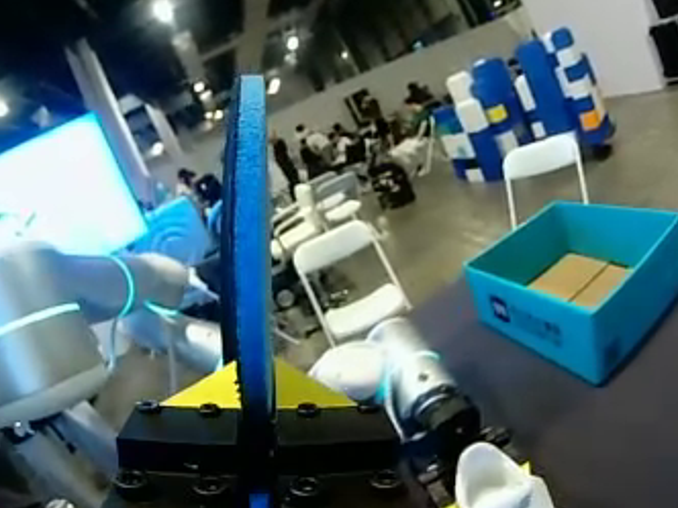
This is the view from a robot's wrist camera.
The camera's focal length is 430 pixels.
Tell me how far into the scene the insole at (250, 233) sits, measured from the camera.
roughly 3.3 in

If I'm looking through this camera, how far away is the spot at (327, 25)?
roughly 252.0 in

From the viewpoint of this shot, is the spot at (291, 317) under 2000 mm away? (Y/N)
N

